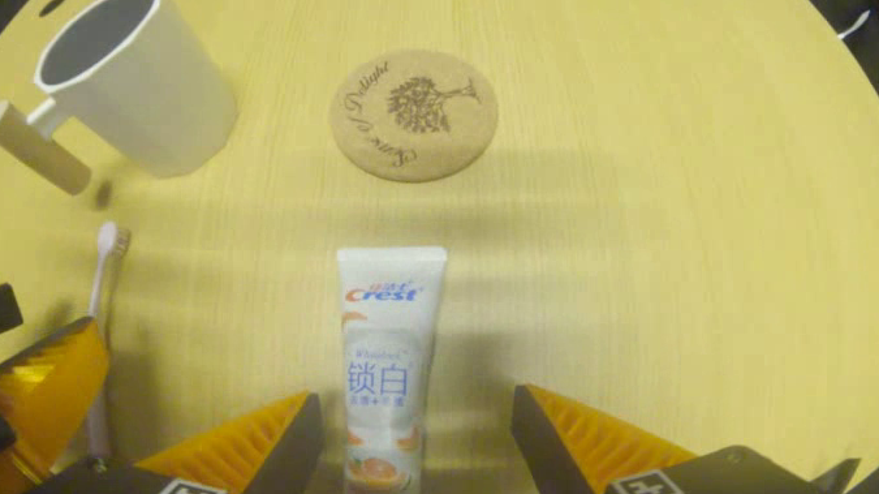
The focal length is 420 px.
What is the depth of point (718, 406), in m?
0.15
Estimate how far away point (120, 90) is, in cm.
14.3
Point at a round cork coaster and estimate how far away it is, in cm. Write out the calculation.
Pixel: (413, 111)
Edge pixels: (330, 116), (498, 116)
Size in the image = 498 - 330 = 168 px
Physical size: about 9.5 cm
Distance from the camera = focal length * physical size / size in the image = 420 * 9.5 / 168 = 23.8 cm
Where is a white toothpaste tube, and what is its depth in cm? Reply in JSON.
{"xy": [390, 274], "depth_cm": 18.7}
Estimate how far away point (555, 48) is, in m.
0.25
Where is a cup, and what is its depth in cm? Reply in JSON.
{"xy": [129, 78], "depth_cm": 14.3}
